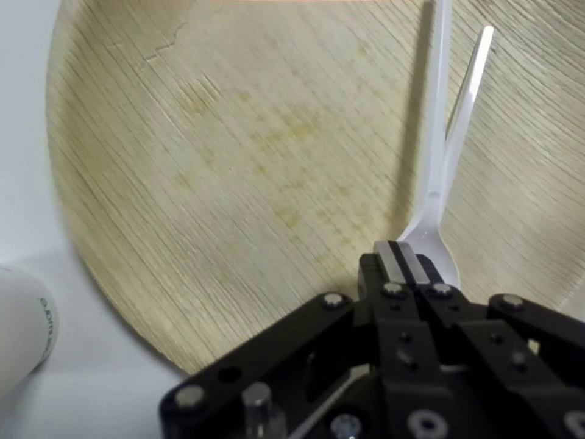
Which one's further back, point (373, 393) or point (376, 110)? point (376, 110)
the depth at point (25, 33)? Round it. 8 inches
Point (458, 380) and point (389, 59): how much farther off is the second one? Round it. 4 inches
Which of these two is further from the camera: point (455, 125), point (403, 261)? point (455, 125)
